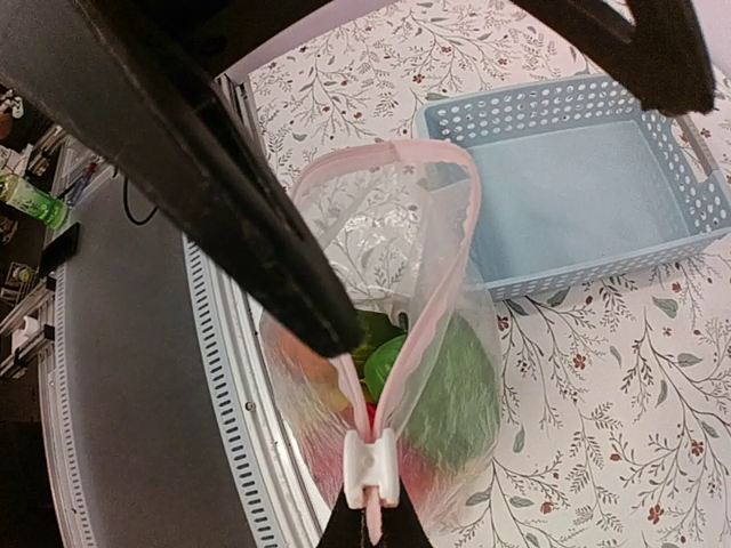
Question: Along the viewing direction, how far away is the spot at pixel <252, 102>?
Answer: 23.8in

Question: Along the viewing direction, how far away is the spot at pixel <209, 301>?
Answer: 18.9in

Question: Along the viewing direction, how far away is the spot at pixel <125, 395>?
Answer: 18.7in

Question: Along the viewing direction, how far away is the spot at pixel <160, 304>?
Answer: 20.0in

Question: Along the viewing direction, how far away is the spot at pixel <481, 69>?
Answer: 19.1in

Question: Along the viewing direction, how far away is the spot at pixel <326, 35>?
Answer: 24.3in

